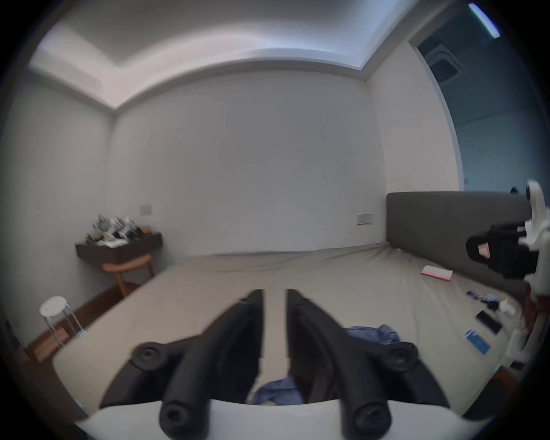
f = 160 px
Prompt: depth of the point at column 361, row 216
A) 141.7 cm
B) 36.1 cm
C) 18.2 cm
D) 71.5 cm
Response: A)

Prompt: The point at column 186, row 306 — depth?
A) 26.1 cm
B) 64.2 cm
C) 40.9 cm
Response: B)

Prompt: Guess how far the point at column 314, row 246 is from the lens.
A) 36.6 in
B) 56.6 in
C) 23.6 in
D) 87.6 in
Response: B)

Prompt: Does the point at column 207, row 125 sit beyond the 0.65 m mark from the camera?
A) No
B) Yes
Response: B)

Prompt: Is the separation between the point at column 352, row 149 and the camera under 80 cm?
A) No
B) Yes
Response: A)

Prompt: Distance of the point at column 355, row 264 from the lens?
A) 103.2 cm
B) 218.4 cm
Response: A)

